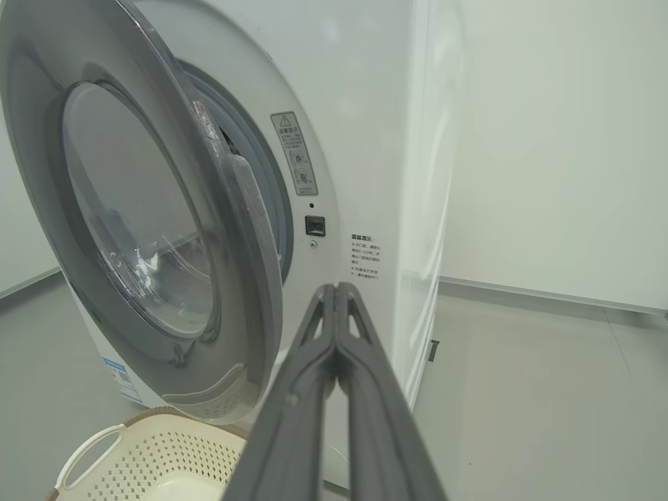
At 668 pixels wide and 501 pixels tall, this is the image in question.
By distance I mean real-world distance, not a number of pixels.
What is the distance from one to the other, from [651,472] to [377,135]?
2.496 ft

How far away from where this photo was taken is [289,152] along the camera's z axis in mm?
342

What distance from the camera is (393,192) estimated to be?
30.0cm

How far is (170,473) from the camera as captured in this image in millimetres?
590

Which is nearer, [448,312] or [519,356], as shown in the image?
[519,356]

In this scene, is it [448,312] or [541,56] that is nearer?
[541,56]

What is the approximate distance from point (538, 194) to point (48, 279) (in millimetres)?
1685

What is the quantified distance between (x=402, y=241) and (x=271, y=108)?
0.581 ft

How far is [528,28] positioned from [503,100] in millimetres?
147

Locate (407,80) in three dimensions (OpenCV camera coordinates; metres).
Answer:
(0.055, -0.129, 0.259)

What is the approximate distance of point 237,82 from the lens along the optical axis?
329 millimetres

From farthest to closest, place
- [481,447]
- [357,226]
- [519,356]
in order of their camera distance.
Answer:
1. [519,356]
2. [481,447]
3. [357,226]

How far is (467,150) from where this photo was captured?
856 mm

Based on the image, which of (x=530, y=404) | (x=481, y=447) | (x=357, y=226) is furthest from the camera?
(x=530, y=404)

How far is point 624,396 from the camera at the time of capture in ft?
2.33

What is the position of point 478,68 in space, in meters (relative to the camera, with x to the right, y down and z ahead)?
(0.328, -0.414, 0.772)

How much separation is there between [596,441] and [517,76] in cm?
76.3

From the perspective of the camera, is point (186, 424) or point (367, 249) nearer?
point (367, 249)

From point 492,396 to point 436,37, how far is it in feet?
2.32

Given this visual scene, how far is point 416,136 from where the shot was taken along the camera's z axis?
291mm

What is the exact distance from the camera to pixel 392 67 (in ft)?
0.85

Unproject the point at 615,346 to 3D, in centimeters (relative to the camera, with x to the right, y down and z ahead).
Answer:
(71.3, 24.3, 85.0)

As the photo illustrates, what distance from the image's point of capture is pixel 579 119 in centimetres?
75.3
